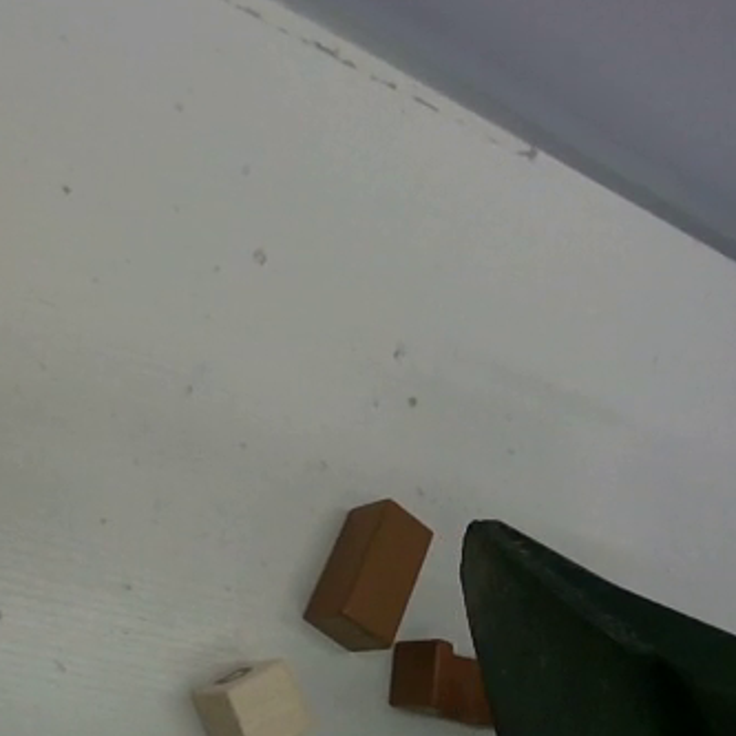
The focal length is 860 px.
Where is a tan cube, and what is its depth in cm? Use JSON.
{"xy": [255, 712], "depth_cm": 33.0}
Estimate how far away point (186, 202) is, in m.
0.409
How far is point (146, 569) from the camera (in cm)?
35.2
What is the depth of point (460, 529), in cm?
44.2
